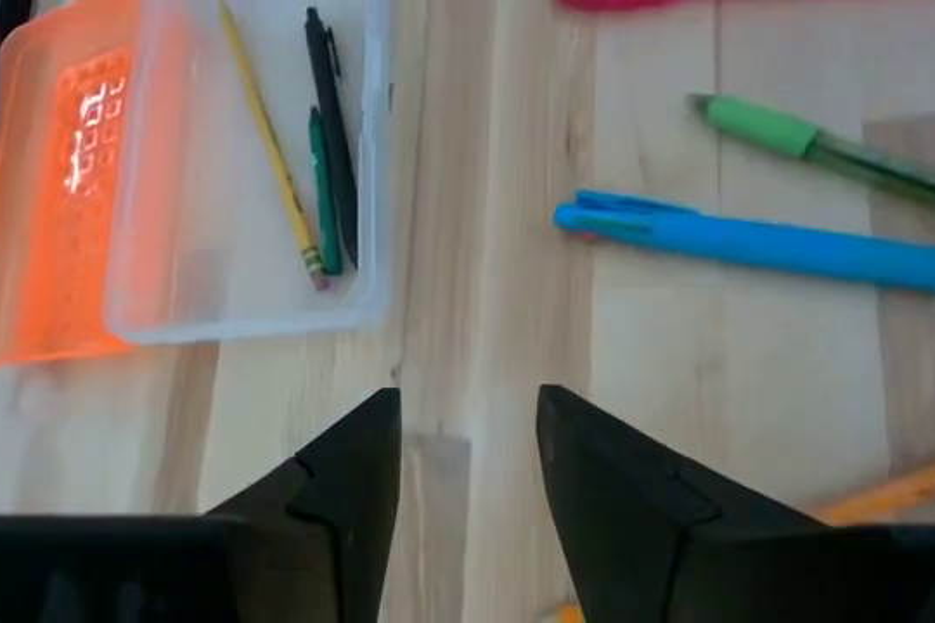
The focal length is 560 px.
1. How far does the yellow pencil seen at 274,147 sit to either side of the jaws?
A) 85 mm left
B) 85 mm right
A
2. Along the gripper's pointing direction, how far is the fingertip plane from the yellow pencil seen at 274,147?
A) 96 mm
B) 200 mm
C) 418 mm
D) 46 mm
B
3. How far back from the lens is the black pen seen at 331,128?
A) 128 mm
B) 61 mm
C) 267 mm
C
4. The gripper should point straight at the black pen seen at 331,128. How far must it move in each in-plane direction?
A) 54 mm right, 49 mm down
B) 54 mm right, 49 mm up
C) 54 mm left, 49 mm down
D) 54 mm left, 49 mm up
D
